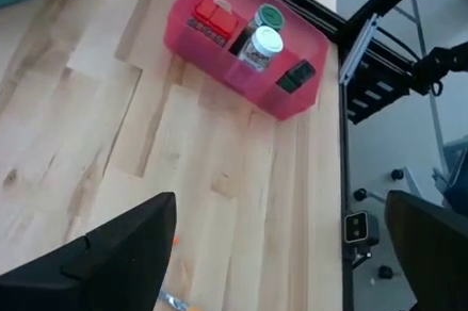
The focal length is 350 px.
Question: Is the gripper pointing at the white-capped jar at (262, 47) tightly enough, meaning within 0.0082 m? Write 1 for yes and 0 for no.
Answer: 0

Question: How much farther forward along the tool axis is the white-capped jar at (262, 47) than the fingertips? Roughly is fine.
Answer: About 0.39 m, forward only.

